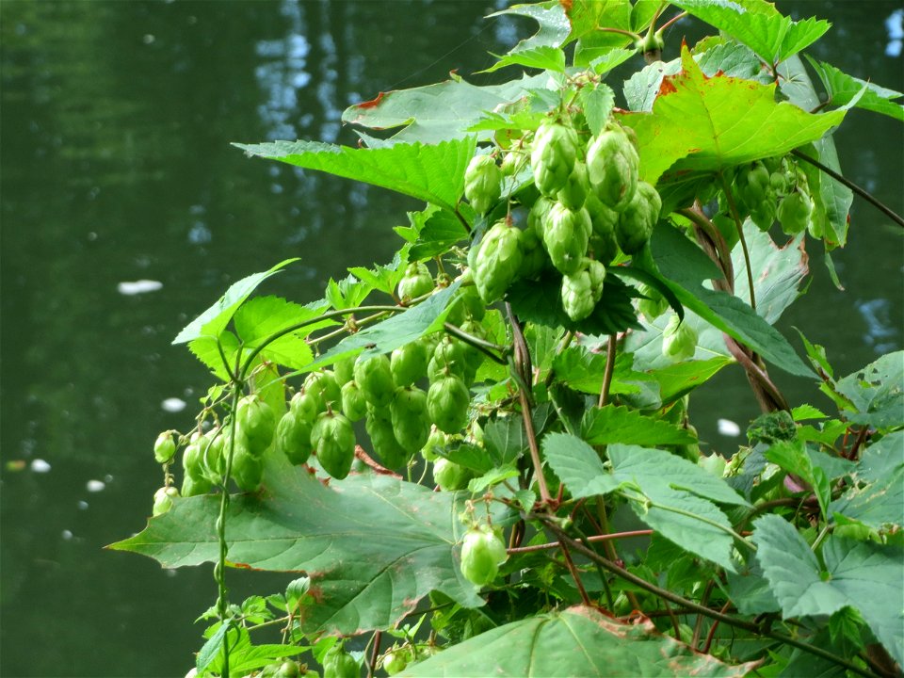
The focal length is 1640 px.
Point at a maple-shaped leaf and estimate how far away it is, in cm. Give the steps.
Pixel: (717, 124)
Edges: (622, 122), (843, 115)
Size in pixels = √((843 - 622)² + (122 - 115)²) = 221 px
Real size ≈ 8.9 cm
Distance from the camera = focal length × real size / size in pixels = 1640 × 8.9 / 221 = 66.0 cm
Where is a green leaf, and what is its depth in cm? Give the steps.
Pixel: (330, 543)
Edges: (112, 546), (457, 557)
Size in pixels = √((457 - 112)² + (557 - 546)²) = 345 px
Real size ≈ 14.6 cm
Distance from the camera = focal length × real size / size in pixels = 1640 × 14.6 / 345 = 69.4 cm
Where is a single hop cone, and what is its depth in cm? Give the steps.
Pixel: (613, 168)
Edges: (609, 126), (617, 211)
Size in pixels = √((617 - 609)² + (211 - 126)²) = 85 px
Real size ≈ 3.1 cm
Distance from the camera = focal length × real size / size in pixels = 1640 × 3.1 / 85 = 59.8 cm
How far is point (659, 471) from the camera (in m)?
0.620
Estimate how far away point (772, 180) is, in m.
0.708
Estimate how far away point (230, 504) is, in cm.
70.8
